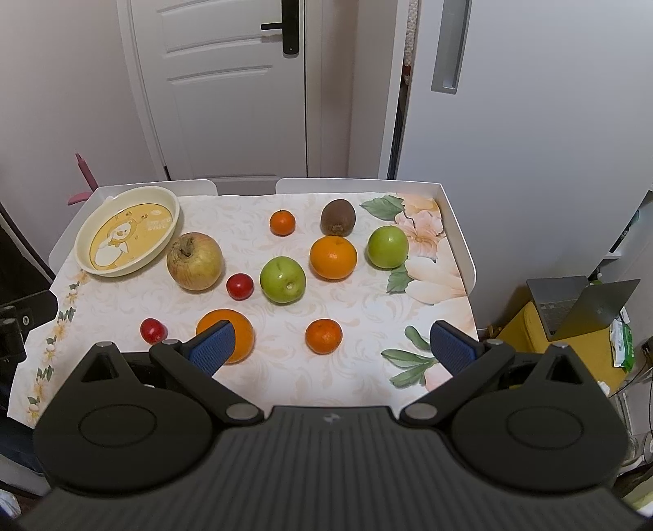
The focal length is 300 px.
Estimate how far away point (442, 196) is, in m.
0.454
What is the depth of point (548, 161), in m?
0.509
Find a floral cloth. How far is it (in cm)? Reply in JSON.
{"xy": [286, 368], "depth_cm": 30.1}
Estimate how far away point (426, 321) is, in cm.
34.1
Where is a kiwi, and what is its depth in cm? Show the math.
Location: (338, 217)
Edge pixels: (321, 216), (356, 219)
Span in the image = √((356 − 321)² + (219 − 216)²) = 35 px
Actual span ≈ 5.0 cm
Depth = focal length × actual span ÷ span in the image = 300 × 5.0 ÷ 35 = 42.9 cm
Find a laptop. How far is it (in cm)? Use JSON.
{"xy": [580, 306], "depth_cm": 53.8}
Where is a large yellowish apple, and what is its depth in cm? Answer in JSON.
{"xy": [195, 262], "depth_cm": 32.6}
